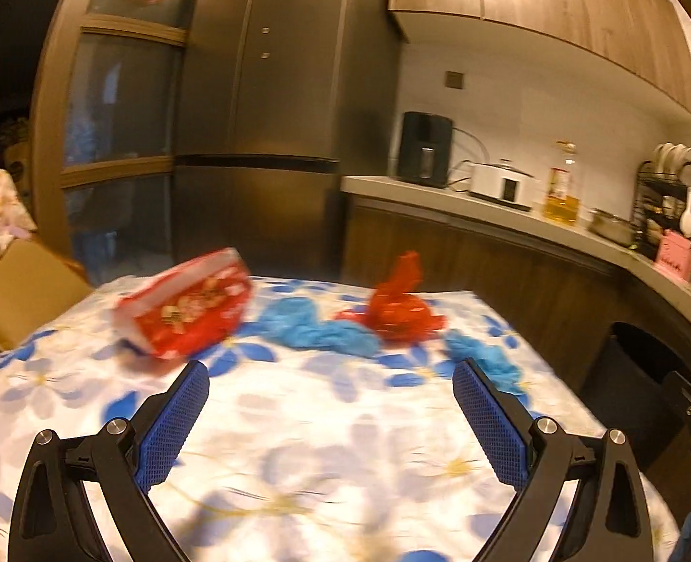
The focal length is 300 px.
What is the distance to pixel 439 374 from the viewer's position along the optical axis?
300mm

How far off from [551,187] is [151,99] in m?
1.66

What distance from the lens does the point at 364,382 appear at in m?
0.28

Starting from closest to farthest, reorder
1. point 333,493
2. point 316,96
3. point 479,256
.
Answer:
point 333,493, point 316,96, point 479,256

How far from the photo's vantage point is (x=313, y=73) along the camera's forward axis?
0.69 meters

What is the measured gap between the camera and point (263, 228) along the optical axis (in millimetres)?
918

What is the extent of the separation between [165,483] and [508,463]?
19.9cm

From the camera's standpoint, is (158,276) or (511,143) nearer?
(158,276)

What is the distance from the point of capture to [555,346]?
80.0 cm

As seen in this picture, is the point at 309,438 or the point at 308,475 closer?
the point at 308,475

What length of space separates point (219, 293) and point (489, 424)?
285 millimetres

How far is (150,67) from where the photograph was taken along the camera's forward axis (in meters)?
0.76

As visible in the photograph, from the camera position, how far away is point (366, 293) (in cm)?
51.4

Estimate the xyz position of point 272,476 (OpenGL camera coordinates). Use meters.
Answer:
(-0.049, -0.136, -0.170)

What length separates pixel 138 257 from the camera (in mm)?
1054

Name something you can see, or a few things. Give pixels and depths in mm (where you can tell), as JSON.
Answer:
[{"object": "black trash bin", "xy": [630, 391]}, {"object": "tan seat", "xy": [10, 290]}, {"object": "red snack packet", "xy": [186, 311], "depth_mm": 268}, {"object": "crumpled red plastic bag", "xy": [399, 306], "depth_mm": 333}, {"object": "flowered tablecloth", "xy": [312, 454], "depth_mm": 195}]

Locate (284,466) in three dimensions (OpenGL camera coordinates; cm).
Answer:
(-4.2, -13.3, -18.0)

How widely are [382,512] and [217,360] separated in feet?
0.69
